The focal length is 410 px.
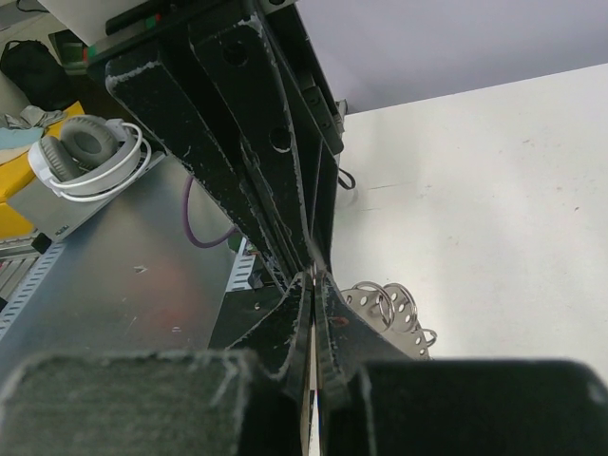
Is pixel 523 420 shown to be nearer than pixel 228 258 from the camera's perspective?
Yes

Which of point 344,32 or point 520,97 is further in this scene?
point 344,32

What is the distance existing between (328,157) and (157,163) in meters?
0.652

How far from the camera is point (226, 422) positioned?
0.099 feet

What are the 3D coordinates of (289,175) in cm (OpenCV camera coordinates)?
(-0.5, -2.0, 15.5)

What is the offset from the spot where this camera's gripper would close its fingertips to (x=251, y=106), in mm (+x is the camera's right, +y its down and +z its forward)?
(-22, -60, -8)

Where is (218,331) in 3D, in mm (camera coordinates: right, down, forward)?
(-95, 114, 457)

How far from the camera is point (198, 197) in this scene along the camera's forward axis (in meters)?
0.662

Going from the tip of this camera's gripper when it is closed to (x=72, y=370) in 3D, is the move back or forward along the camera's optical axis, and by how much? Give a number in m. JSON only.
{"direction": "back", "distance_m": 0.116}

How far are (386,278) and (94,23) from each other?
1.182 ft

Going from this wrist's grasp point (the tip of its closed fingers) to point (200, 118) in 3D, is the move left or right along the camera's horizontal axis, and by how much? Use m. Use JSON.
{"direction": "left", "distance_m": 0.040}

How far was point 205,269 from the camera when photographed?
1.767 ft

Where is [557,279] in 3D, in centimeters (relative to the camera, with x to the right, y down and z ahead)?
(23.8, 4.9, 37.5)

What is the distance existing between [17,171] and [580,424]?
8.645 feet

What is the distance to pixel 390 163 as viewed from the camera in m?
0.572

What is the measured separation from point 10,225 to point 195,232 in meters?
2.050

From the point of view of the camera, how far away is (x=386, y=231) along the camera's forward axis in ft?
1.596

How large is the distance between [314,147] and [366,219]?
1.075 ft

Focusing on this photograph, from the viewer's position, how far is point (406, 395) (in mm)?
31

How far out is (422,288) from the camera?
0.414 m

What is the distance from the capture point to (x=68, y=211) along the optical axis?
2.351ft

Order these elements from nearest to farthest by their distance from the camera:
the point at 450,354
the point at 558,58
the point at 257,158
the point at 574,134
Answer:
the point at 257,158 < the point at 450,354 < the point at 574,134 < the point at 558,58

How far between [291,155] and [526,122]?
51.6 cm

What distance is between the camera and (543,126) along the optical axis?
20.90 inches

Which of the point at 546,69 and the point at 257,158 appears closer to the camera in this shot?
the point at 257,158

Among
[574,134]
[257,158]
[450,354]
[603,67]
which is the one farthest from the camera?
[603,67]

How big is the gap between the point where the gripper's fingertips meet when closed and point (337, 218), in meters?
0.383
